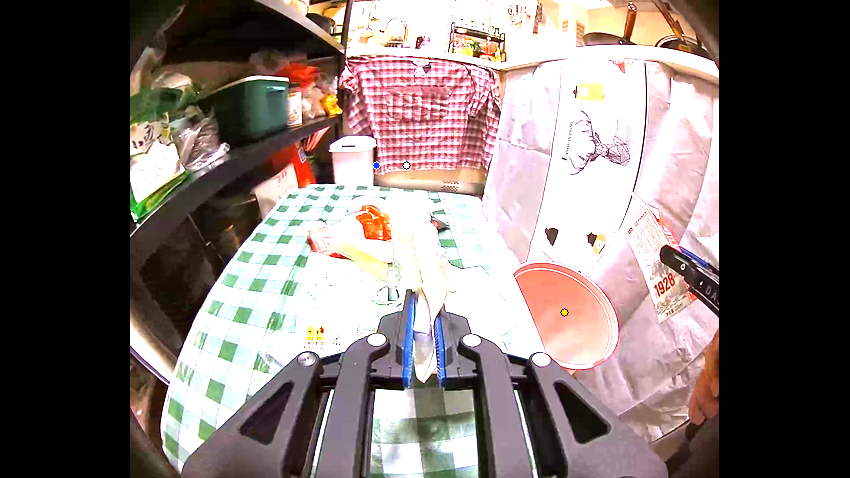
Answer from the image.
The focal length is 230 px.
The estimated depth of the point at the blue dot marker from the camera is 109.5 cm.
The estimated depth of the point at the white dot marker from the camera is 116.8 cm.
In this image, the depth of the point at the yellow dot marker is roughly 43.2 cm.
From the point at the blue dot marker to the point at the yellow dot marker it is 102.9 cm.
